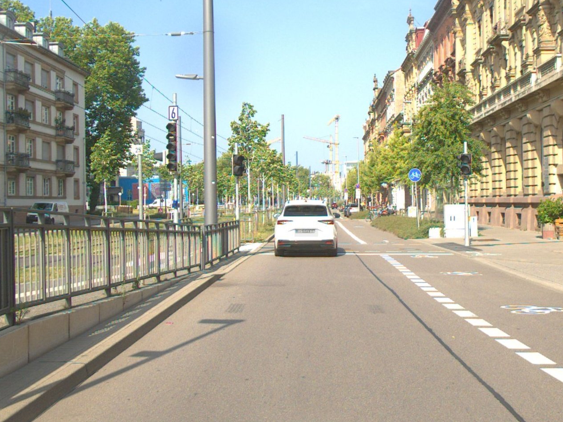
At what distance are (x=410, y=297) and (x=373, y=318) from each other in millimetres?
2160

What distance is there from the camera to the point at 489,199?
43185 mm

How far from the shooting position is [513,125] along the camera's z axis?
3659 cm

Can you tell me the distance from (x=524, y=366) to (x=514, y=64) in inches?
1324

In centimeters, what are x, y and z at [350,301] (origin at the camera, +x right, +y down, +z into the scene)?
(105, 132, 1093)

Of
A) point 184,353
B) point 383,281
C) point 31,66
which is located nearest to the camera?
point 184,353

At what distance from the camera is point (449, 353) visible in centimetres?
717

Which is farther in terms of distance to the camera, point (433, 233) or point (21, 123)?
point (21, 123)

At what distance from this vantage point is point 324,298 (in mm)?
11267

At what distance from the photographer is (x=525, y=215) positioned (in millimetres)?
35041

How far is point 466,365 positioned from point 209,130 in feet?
42.5

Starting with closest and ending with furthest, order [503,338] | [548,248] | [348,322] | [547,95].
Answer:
[503,338]
[348,322]
[548,248]
[547,95]

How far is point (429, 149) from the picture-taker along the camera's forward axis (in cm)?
3461

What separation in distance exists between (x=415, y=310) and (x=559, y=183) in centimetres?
2343

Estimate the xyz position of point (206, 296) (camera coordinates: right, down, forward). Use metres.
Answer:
(-1.19, 1.30, 11.59)

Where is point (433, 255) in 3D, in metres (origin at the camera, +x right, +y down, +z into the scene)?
(4.27, 1.21, 19.89)

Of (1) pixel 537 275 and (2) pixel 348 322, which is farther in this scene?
(1) pixel 537 275

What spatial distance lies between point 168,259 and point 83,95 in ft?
226

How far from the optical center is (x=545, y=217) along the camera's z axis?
2716cm

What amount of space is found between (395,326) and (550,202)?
67.1ft

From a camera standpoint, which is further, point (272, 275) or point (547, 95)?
point (547, 95)

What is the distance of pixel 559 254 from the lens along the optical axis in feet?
63.1

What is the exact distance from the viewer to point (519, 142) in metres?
37.4
